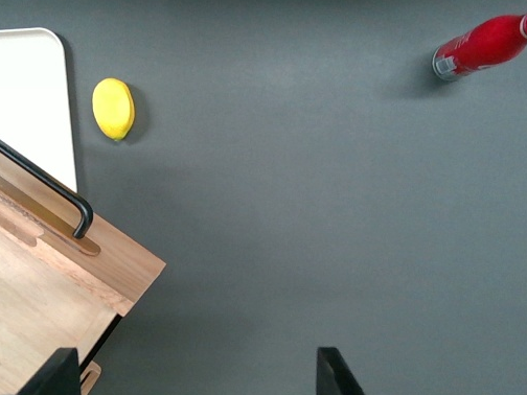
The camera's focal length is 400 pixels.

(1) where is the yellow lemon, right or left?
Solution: Left
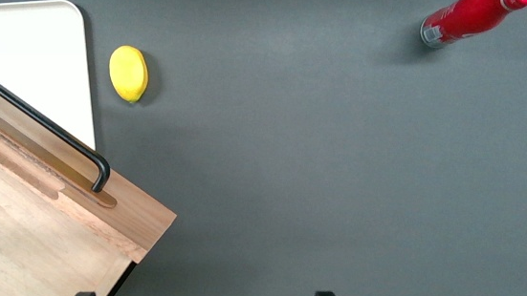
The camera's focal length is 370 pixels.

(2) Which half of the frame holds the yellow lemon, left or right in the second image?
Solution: Left
